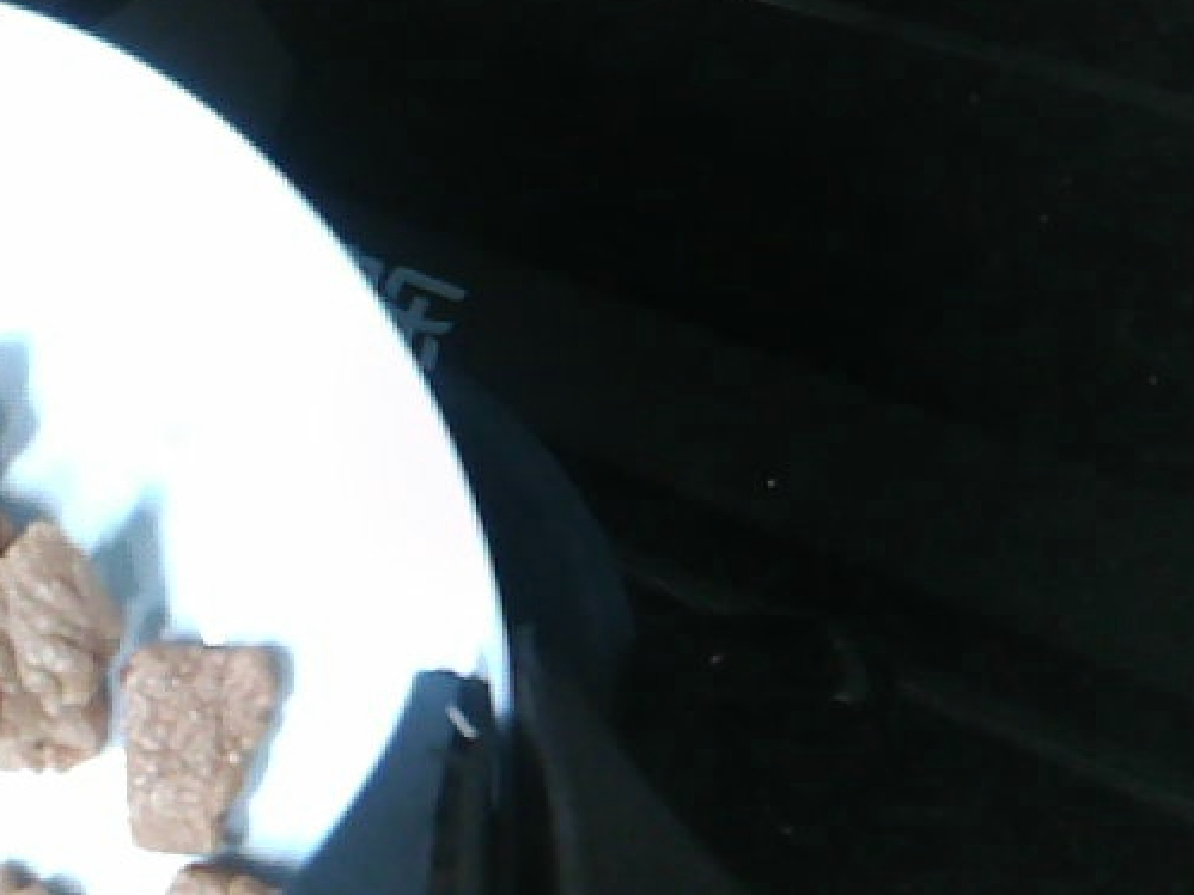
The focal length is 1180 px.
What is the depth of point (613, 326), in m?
0.19
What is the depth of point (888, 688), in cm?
17.4
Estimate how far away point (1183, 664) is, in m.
0.17
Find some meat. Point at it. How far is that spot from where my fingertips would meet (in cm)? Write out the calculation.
Where the fingertips would meet: at (506, 757), depth ≈ 11.7 cm
Meat: at (199, 699), depth ≈ 15.1 cm
Ahead = object depth - fingertip depth = 15.1 - 11.7 = 3.4 cm
Right of the fingertips ≈ -3.8 cm
Down from the fingertips ≈ 0.2 cm
Straight-line distance = √(ahead² + right² + down²) = √(3.4² + (-3.8)² + 0.2²) = 5.1 cm
